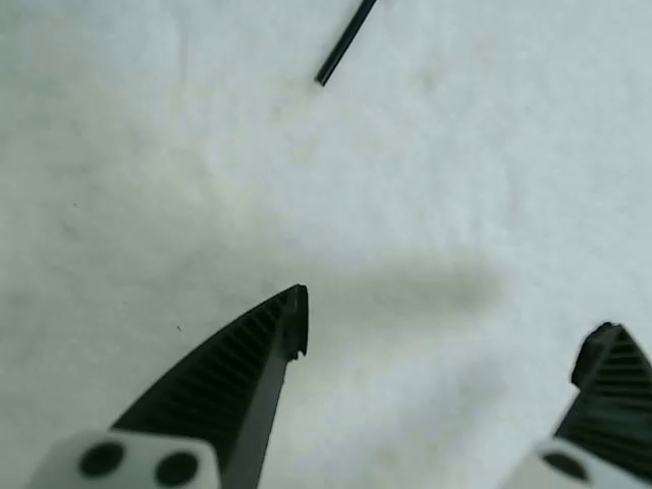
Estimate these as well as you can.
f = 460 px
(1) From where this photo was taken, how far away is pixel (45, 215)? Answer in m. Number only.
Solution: 0.147
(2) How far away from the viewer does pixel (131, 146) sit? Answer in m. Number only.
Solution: 0.146
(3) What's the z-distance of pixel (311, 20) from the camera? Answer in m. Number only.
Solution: 0.144
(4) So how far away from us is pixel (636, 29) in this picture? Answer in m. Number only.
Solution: 0.144
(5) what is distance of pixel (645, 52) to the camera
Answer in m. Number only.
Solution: 0.144
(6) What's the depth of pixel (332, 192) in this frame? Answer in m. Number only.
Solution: 0.145
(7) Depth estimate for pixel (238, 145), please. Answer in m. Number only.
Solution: 0.145
